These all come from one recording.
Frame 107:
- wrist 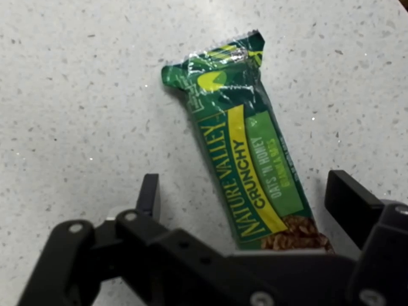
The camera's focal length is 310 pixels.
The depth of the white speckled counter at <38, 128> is 17.0 centimeters.
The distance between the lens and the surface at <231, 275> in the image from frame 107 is 7.7 centimeters.
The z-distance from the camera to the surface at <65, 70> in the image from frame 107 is 16.7 centimeters.
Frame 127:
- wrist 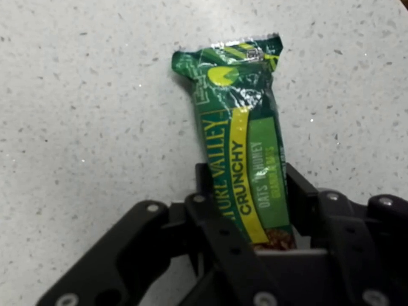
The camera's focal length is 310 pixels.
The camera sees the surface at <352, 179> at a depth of 17.5 centimeters.
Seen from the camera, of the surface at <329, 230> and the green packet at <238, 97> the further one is the green packet at <238, 97>.
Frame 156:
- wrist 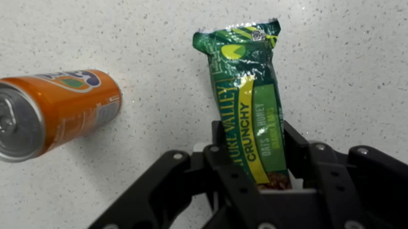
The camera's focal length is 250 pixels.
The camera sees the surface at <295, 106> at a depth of 23.0 centimeters.
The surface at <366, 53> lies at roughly 21.0 centimeters from the camera.
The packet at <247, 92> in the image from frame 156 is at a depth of 14.1 centimeters.
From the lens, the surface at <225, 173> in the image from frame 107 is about 15.4 centimeters away.
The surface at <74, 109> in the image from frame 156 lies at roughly 18.0 centimeters from the camera.
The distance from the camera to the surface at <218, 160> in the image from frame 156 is 11.5 centimeters.
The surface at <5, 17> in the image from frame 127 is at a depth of 15.7 centimeters.
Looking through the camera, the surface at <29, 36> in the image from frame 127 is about 15.9 centimeters away.
